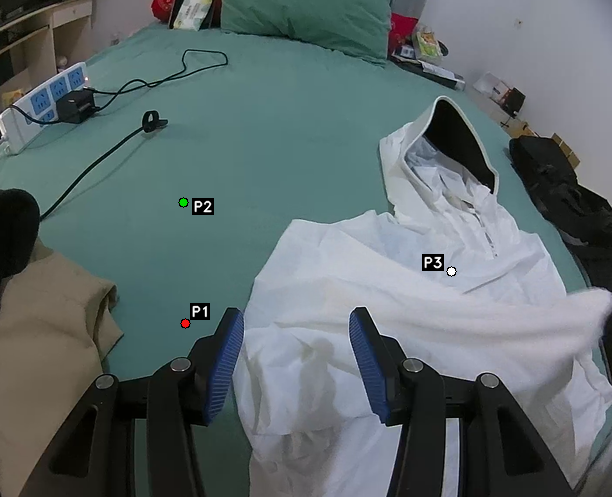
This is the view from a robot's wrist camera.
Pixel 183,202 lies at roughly 219 millimetres from the camera.
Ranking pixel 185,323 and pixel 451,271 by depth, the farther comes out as pixel 451,271.
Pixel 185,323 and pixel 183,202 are 112 millimetres apart.
